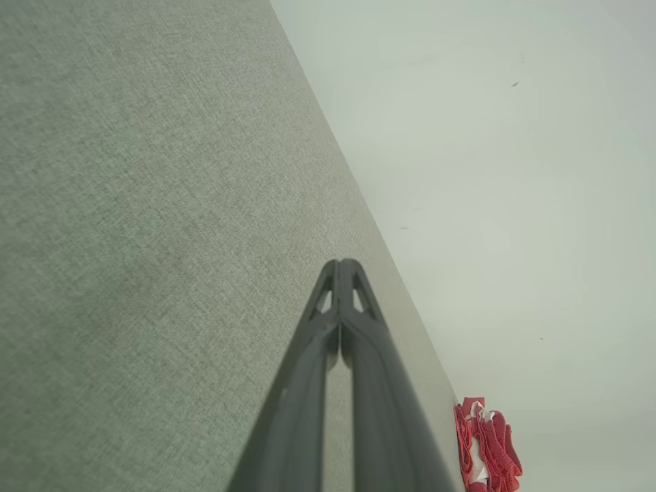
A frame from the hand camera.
What is the distance between the point at (2, 272) and the point at (67, 257), measured point to point? (Unit: centimeters) Leave out the unit.
Answer: 2.0
Can you tell me whether the garment at (487, 447) or the point at (410, 290) is closer to the camera?
Answer: garment at (487, 447)
Now find how far the point at (521, 134) is from the garment at (487, 447). (Unit: centimeters) Leave out the unit.
Answer: 54.7
What's the distance to the point at (521, 134) from the camera position? (Unit: centimeters) Leave out the unit.
Answer: 55.8
Along the optical axis, what's the offset from the point at (41, 219) to the point at (527, 429)? (Unit: centimeters) Leave out the unit.
Answer: 86.2
At what distance from the camera does the point at (67, 257) appear? (Unit: centimeters) Leave out the unit.
Answer: 12.3
Given 21 cm, is the point at (590, 48) nearer the camera than that?
Answer: nope
does the point at (2, 272) exceed 20 cm in distance from the camera
Answer: nope
